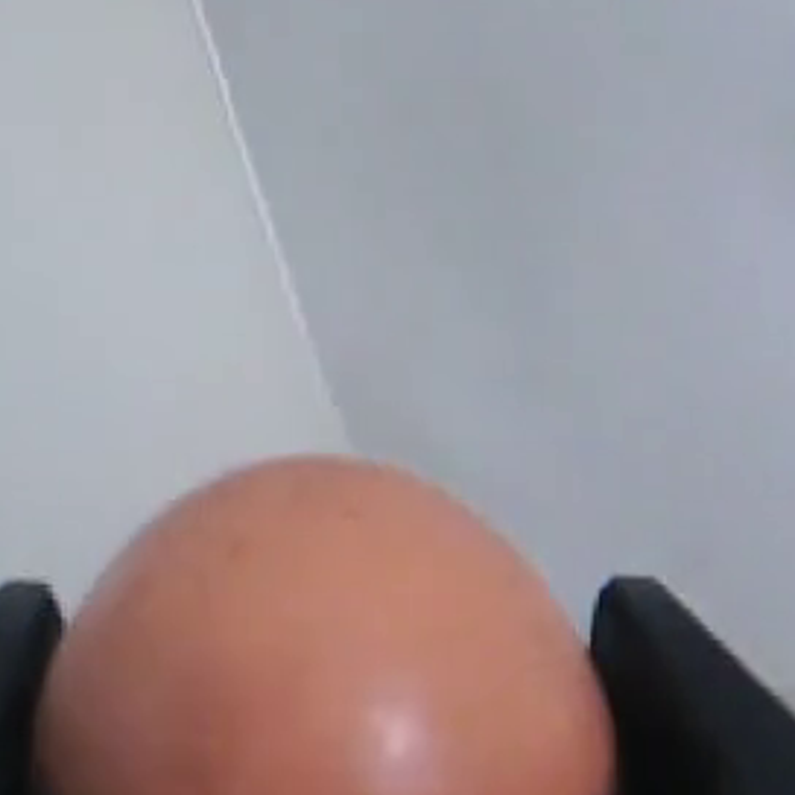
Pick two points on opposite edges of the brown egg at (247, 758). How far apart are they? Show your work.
True size ≈ 3.9 cm
Opposite edges: (36, 758), (612, 758)
Size in pixels = 612 - 36 = 576 px
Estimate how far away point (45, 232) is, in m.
0.784
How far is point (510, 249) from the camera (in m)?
0.707
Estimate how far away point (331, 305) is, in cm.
85.8
